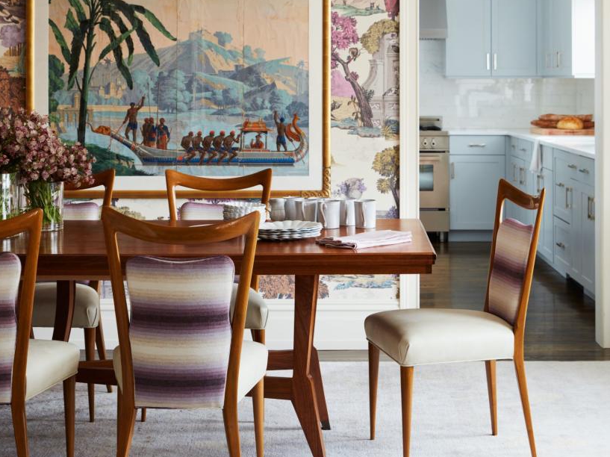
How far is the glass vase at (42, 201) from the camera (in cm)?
311.1
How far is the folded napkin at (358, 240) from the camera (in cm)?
291.0
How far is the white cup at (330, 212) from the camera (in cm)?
320.3
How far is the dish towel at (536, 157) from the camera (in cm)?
637.1
